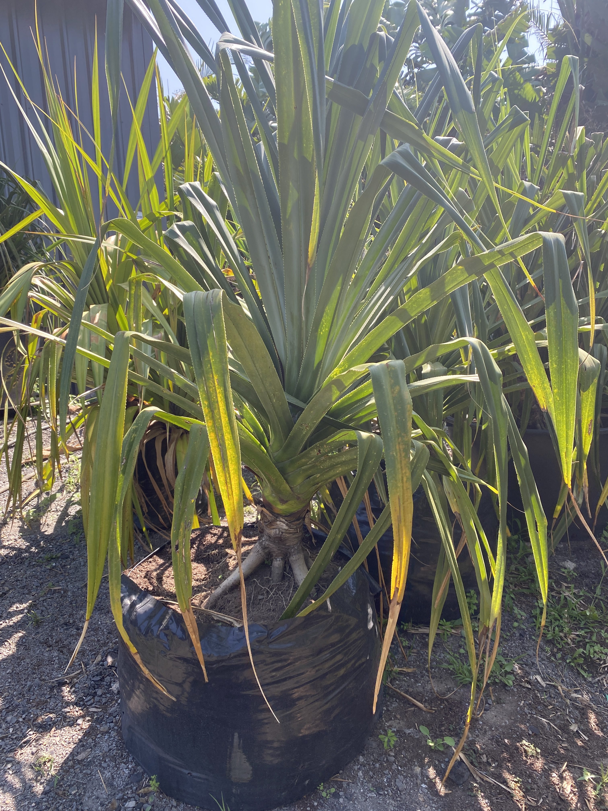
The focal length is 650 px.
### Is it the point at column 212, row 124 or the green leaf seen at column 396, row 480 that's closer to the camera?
The green leaf seen at column 396, row 480

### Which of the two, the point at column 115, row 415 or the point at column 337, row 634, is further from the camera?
The point at column 337, row 634

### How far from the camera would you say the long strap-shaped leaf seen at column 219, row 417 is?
93 centimetres

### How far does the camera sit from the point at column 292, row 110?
113 centimetres

